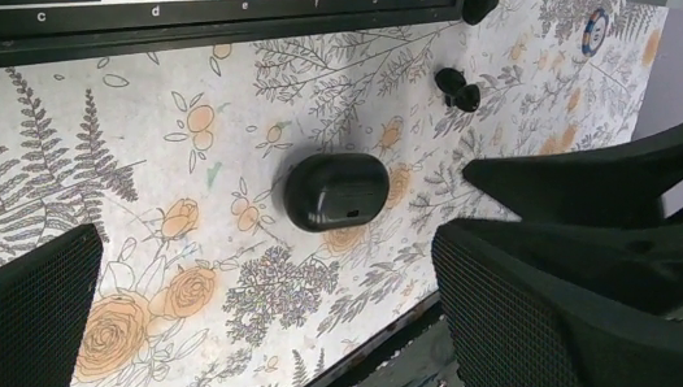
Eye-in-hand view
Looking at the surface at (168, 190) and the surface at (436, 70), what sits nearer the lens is the surface at (168, 190).
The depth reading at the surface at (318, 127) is 275 millimeters.
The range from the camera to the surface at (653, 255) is 221 millimeters.
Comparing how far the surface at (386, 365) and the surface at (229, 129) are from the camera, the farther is the surface at (386, 365).
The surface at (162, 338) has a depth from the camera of 250 millimeters.
